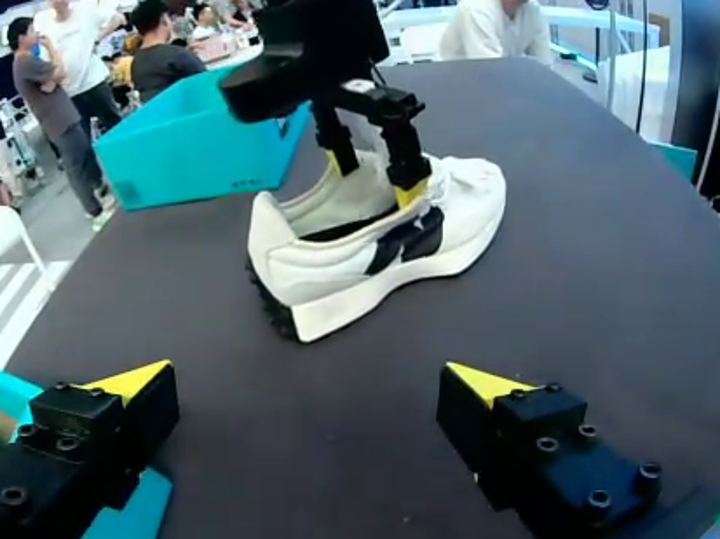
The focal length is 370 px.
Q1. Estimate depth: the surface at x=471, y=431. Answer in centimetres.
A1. ~9.1 centimetres

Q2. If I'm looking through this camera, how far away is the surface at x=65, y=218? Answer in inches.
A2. ~95.0 inches

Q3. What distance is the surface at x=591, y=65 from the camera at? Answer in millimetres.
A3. ~3061 millimetres

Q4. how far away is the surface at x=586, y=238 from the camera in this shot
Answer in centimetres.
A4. ~35.5 centimetres

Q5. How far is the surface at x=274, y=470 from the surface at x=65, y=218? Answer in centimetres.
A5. ~332.6 centimetres

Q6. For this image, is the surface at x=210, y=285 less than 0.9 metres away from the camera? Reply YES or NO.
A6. YES

